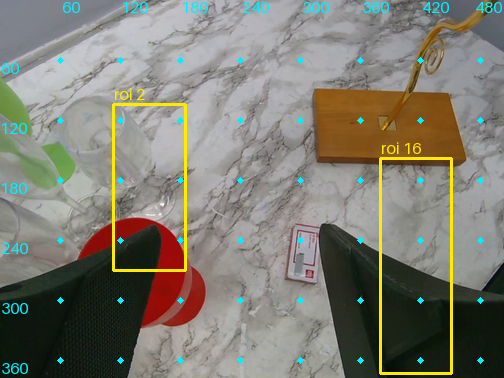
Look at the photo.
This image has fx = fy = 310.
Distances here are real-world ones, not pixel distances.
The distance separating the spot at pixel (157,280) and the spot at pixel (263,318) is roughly 19 centimetres.
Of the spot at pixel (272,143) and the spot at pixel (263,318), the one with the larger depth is the spot at pixel (272,143).
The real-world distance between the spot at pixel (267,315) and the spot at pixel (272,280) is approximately 4 centimetres.
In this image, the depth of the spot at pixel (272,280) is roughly 39 centimetres.
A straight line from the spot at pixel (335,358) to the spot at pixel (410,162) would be 28 centimetres long.
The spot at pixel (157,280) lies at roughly 22 centimetres from the camera.
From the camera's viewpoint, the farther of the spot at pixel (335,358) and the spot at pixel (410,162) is the spot at pixel (410,162).
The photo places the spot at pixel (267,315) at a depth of 37 centimetres.
